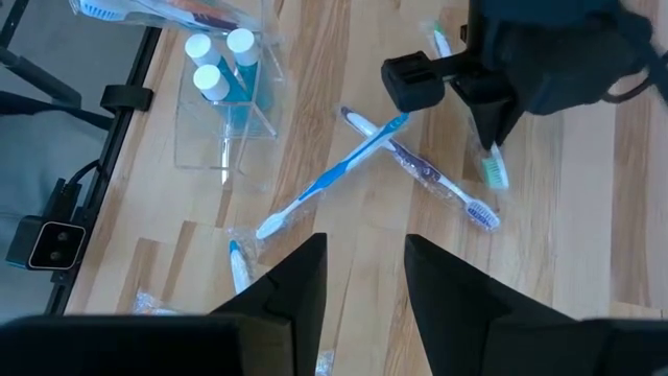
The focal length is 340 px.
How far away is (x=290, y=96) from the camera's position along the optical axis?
364 millimetres

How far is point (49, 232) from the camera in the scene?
12.21 inches

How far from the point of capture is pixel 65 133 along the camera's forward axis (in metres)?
0.680

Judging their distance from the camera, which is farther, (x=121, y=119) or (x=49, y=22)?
(x=49, y=22)

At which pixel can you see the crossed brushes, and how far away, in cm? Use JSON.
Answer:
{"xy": [359, 157], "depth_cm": 32.4}

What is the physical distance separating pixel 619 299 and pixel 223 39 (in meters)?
0.407

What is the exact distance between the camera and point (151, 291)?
332mm

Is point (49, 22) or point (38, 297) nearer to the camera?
point (38, 297)

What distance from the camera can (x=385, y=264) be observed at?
312mm

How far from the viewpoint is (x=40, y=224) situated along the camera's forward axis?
304mm

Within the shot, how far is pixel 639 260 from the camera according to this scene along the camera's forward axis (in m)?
0.288

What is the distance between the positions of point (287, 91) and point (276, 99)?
15 mm

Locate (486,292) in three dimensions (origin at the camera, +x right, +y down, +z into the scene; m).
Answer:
(0.030, 0.020, 0.066)

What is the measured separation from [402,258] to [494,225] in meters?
0.086

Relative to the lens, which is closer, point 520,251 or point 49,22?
point 520,251

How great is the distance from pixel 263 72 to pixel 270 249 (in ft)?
0.590

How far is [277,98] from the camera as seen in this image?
0.366m

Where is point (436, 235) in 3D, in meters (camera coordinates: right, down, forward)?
(0.095, 0.043, 0.313)
